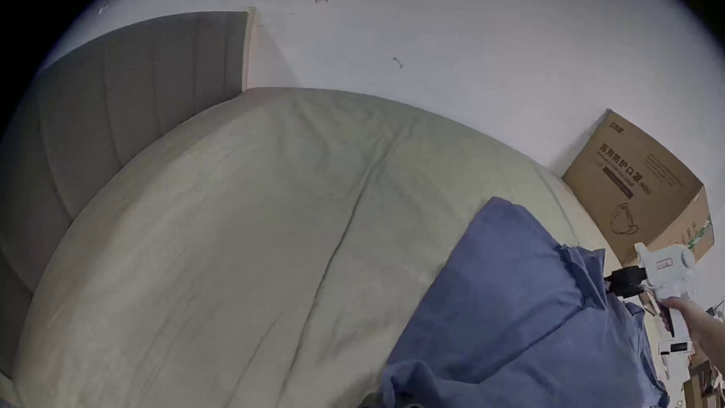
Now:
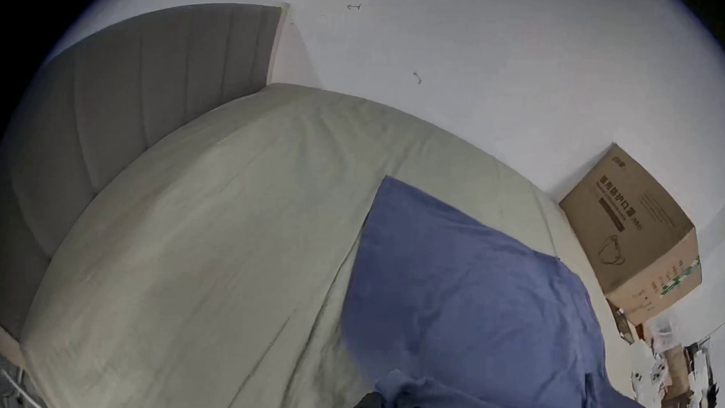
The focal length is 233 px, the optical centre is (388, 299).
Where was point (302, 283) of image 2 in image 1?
[284, 285]
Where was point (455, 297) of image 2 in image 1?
[467, 284]
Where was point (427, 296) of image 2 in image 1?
[435, 286]
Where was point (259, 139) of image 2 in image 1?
[235, 138]
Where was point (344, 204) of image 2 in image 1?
[328, 192]
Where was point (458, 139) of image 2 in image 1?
[448, 121]
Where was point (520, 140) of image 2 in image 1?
[513, 117]
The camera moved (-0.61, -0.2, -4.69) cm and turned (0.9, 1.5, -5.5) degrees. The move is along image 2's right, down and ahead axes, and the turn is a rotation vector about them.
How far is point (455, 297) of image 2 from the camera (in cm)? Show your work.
In image 1: (467, 284)
Lens distortion: small
With the camera's turn undone = (467, 284) rotated by (-0.9, -1.5, 5.5) degrees = (461, 295)
Parallax in x = 461 - 455 = 6 px, too small to triangulate
Estimated depth: about 31.9 cm
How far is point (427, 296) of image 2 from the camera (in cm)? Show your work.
In image 1: (435, 286)
Lens distortion: small
With the camera's turn undone = (435, 286) rotated by (-0.9, -1.5, 5.5) degrees = (430, 294)
Parallax in x = 430 - 427 = 3 px, too small to triangulate
Estimated depth: about 30.3 cm
